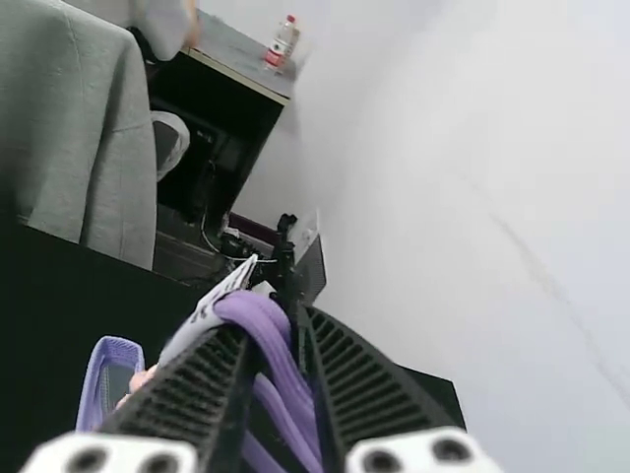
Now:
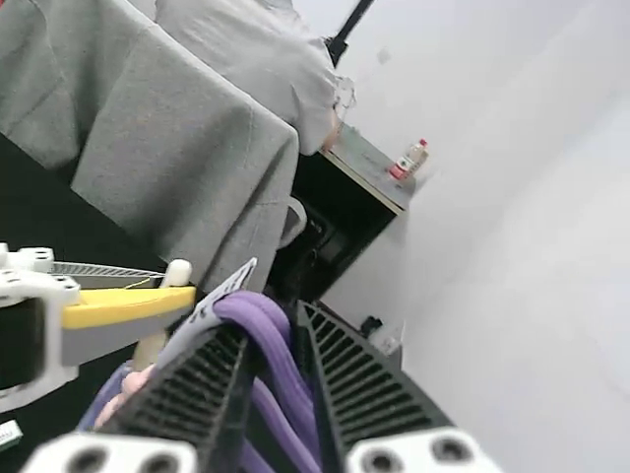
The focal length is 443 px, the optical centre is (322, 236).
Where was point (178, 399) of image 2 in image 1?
on the gripper
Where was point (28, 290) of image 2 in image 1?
out of view
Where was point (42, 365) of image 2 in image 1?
out of view
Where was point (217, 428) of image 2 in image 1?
on the gripper
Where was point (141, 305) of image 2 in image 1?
out of view
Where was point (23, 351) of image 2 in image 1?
out of view
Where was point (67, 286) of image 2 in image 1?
out of view
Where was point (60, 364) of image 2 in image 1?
out of view
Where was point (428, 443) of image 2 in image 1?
on the gripper
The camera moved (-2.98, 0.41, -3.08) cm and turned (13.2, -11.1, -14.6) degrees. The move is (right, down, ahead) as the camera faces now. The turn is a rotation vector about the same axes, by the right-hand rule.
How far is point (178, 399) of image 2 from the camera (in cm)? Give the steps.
Same point in image 1: it moves with the camera, so can't triangulate
Estimated depth ≈ 9.0 cm
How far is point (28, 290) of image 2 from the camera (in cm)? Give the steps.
Same point in image 1: out of view, so can't triangulate
Estimated depth ≈ 18.7 cm
